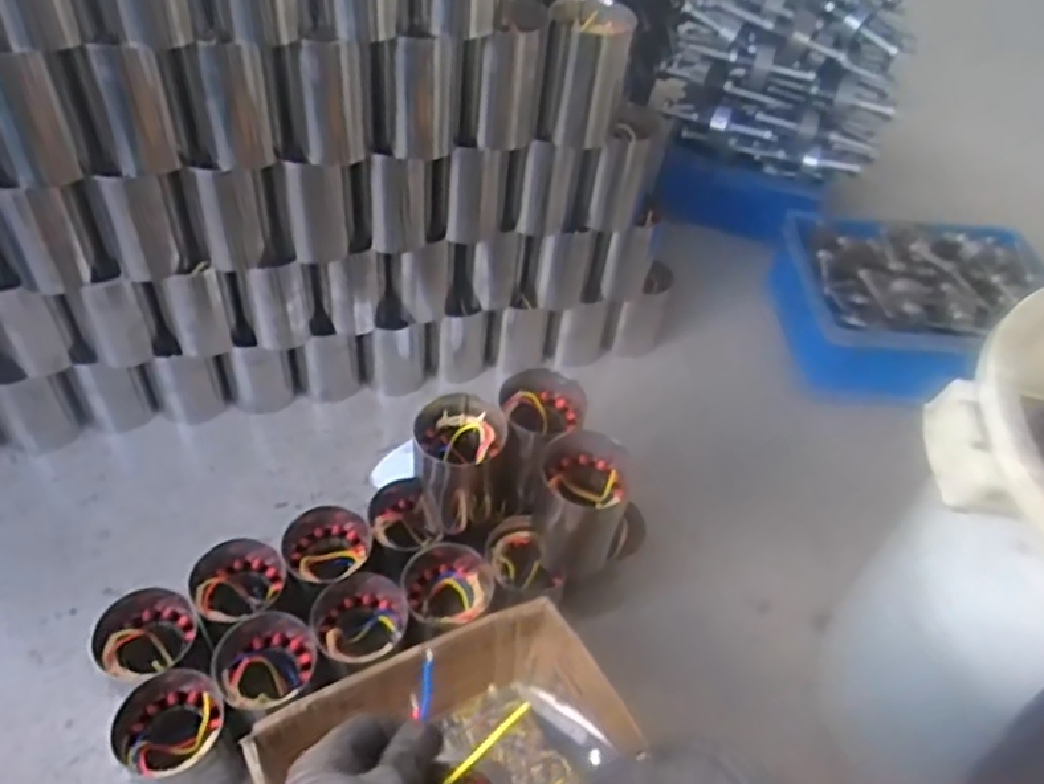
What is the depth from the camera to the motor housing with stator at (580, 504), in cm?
83.6
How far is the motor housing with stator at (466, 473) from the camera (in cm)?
85.6
